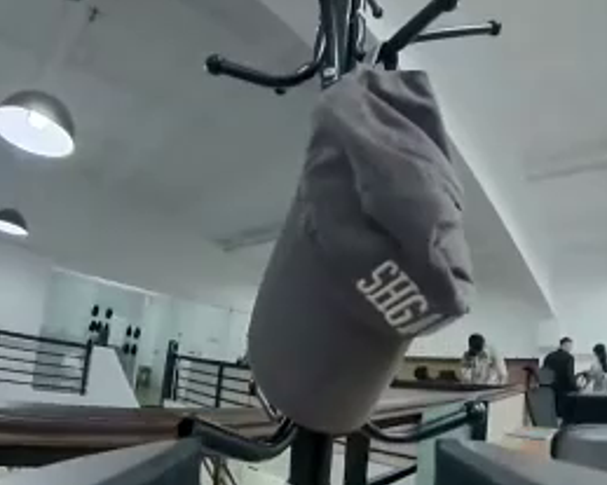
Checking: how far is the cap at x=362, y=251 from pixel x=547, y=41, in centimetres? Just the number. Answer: 336.9
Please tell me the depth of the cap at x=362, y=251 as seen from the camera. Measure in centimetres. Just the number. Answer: 18.7
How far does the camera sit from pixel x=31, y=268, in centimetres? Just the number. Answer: 471.8
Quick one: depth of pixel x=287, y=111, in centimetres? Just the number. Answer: 356.7
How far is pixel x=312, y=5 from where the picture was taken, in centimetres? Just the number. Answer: 103.5
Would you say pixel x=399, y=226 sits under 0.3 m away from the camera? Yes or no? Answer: Yes.
